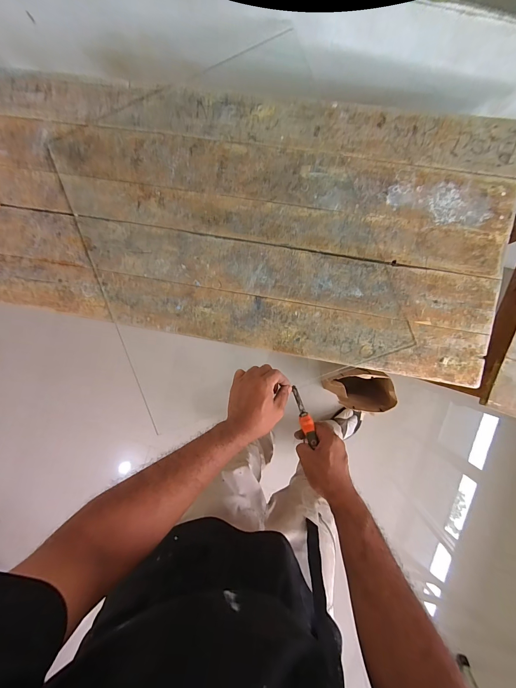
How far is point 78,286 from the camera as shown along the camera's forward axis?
57.8cm

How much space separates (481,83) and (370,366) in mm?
563

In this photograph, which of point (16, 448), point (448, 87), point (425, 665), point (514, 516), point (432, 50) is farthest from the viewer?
point (514, 516)

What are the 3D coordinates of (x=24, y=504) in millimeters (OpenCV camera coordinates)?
(-1111, 763, 1390)

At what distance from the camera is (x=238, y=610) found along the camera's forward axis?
28.7 centimetres

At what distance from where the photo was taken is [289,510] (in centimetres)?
65.3

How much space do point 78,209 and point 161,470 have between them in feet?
1.73

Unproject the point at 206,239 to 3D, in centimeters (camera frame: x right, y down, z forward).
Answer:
(-9.7, -19.8, 55.5)

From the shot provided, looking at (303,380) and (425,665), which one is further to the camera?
(303,380)

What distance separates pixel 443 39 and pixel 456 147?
0.17 metres

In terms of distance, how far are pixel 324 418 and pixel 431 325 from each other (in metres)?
0.82

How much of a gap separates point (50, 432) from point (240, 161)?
162.1 centimetres

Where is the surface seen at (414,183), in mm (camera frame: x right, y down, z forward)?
(279, -286, 521)

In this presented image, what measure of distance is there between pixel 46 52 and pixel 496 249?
1198 mm

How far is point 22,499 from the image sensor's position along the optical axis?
54.78 inches

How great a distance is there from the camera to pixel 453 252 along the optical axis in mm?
518

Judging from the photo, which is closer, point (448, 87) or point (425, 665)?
point (425, 665)

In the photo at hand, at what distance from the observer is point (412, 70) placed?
0.55 metres

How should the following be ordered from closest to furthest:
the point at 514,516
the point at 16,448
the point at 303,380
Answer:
the point at 303,380, the point at 16,448, the point at 514,516

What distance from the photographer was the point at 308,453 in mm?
486

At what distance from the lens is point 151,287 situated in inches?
22.30

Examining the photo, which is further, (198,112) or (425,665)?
(198,112)

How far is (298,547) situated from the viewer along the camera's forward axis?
575mm
